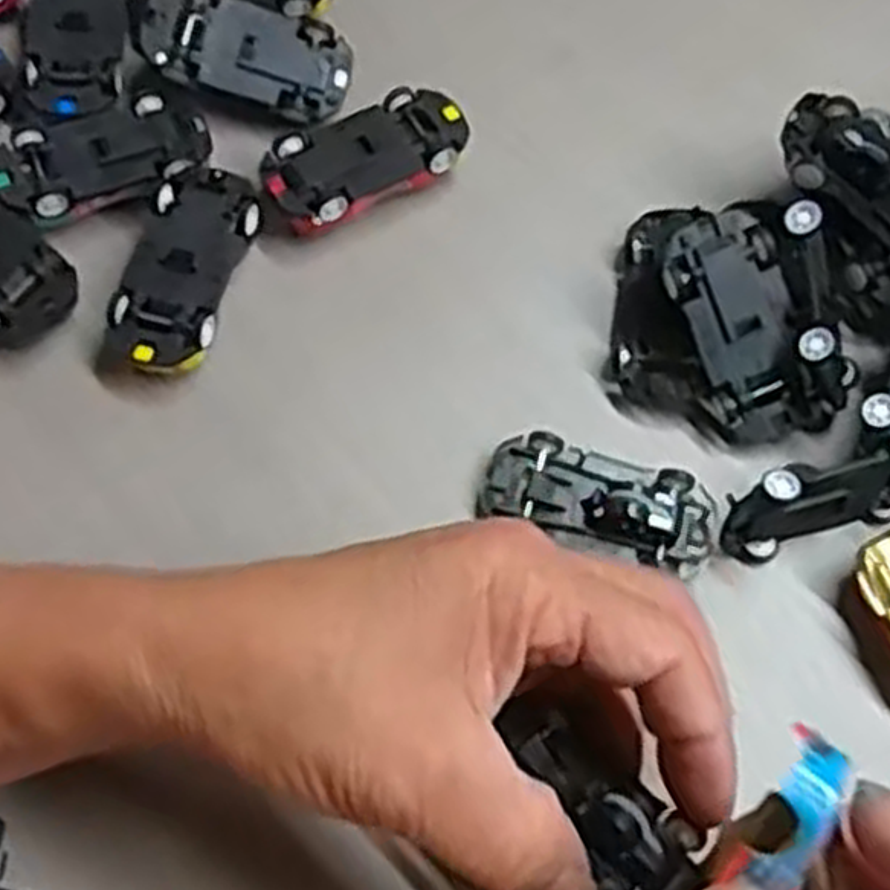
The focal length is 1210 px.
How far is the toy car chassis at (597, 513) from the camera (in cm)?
33.8
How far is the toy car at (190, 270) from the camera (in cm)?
35.6
